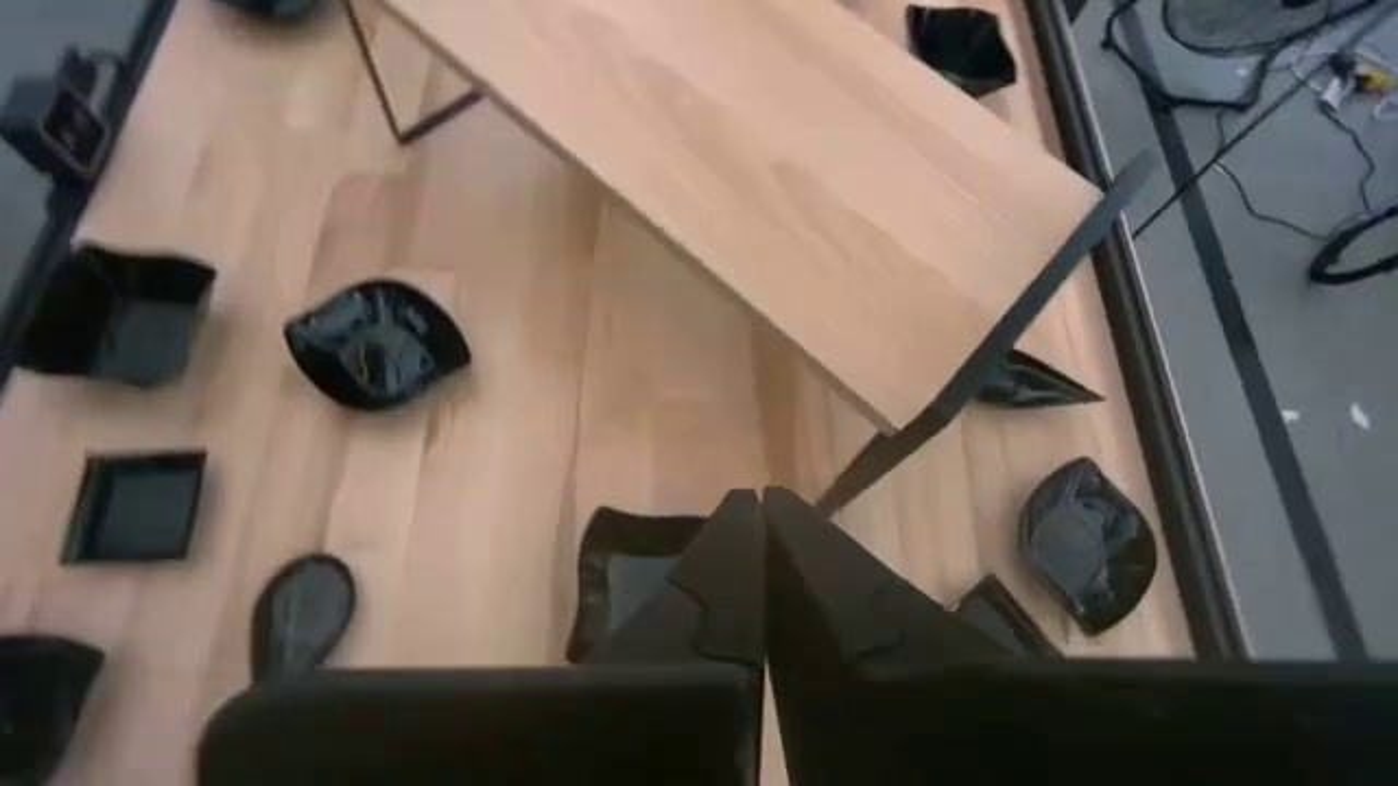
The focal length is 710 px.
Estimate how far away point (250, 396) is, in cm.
42.6
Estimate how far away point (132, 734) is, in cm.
34.8
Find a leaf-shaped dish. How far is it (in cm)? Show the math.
Location: (376, 343)
Edges: (314, 384), (438, 307)
Size in pixels = √((438 - 314)² + (384 - 307)²) = 146 px
Physical size ≈ 8.4 cm
Depth = focal length · physical size / size in pixels = 710 · 8.4 / 146 = 40.8 cm
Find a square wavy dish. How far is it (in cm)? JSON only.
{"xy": [636, 573], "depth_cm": 39.7}
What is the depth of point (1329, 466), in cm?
152.3
